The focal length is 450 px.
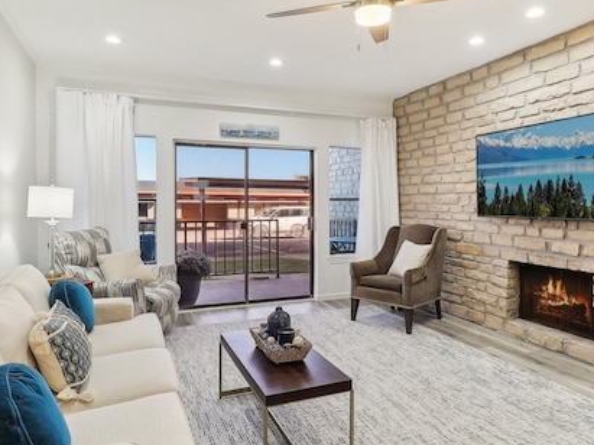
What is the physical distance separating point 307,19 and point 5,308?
273cm

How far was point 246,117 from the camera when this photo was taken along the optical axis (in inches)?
215

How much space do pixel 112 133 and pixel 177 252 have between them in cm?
149

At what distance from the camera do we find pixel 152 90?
16.4 ft

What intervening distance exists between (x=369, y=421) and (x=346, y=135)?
13.3ft

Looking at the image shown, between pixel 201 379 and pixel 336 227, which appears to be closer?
pixel 201 379

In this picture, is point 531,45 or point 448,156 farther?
point 448,156

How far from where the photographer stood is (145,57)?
172 inches

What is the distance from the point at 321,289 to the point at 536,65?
3.51 m

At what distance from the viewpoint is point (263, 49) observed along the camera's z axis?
4.11 m

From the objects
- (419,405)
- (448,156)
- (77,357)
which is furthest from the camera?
(448,156)

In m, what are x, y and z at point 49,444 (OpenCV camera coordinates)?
(-0.70, 0.63, 1.31)

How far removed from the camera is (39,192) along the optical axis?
3587 mm

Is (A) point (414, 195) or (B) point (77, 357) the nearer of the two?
(B) point (77, 357)

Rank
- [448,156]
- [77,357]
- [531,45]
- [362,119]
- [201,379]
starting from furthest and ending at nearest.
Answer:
[362,119]
[448,156]
[531,45]
[201,379]
[77,357]

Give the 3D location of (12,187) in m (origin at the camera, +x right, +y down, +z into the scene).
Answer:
(-2.18, -0.27, 3.61)

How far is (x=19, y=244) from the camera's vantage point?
3.79 metres

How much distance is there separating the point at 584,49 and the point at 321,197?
326 cm

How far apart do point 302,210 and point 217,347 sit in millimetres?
2521

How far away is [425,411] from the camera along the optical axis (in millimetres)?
2643

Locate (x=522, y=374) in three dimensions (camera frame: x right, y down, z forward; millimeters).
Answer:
(1656, 1118, 3165)

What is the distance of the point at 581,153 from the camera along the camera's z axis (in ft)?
11.0

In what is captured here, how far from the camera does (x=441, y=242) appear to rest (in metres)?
4.61
